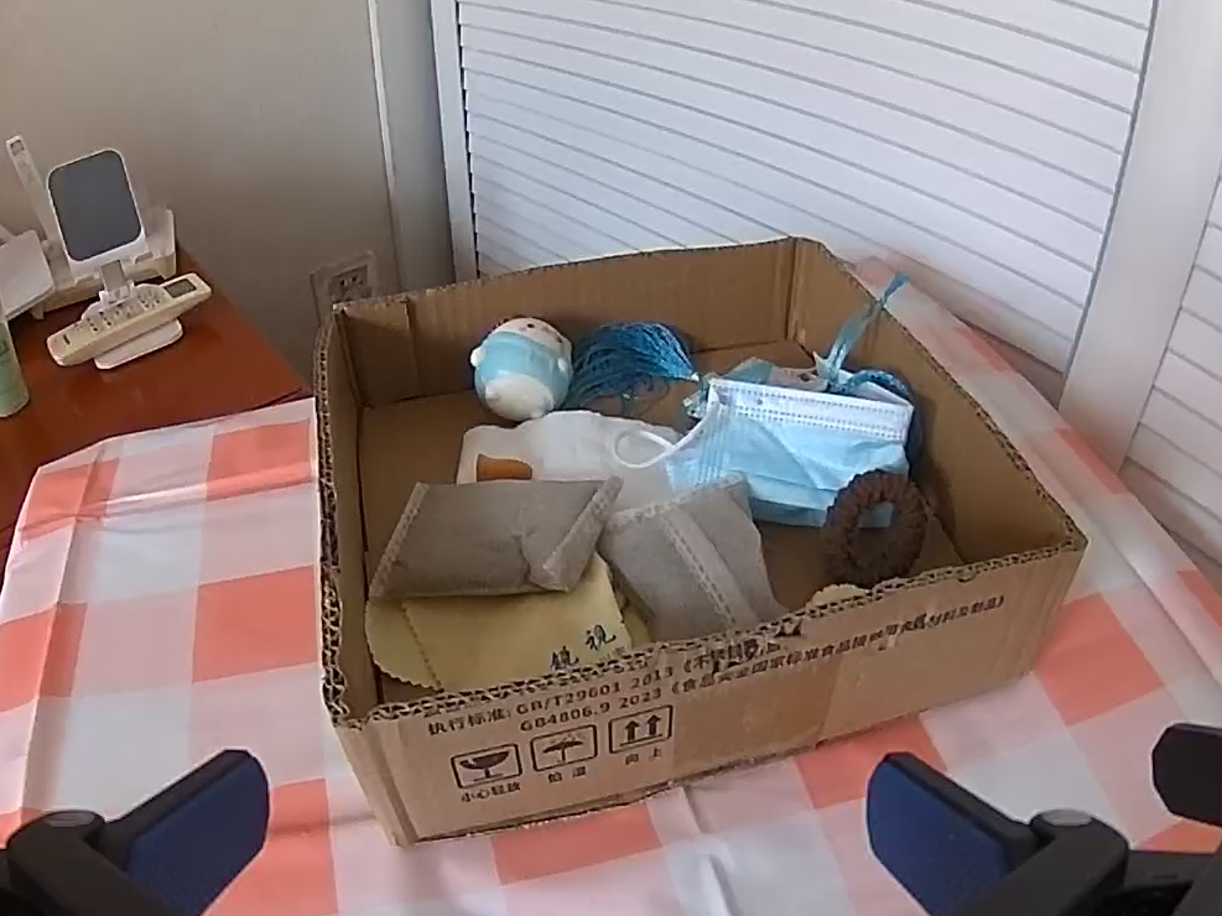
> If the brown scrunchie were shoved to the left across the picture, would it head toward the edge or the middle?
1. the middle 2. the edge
1. the middle
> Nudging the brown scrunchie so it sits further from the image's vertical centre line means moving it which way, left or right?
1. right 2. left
1. right
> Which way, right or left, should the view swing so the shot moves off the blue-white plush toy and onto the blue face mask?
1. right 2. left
1. right
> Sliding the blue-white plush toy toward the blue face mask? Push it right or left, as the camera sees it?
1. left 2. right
2. right
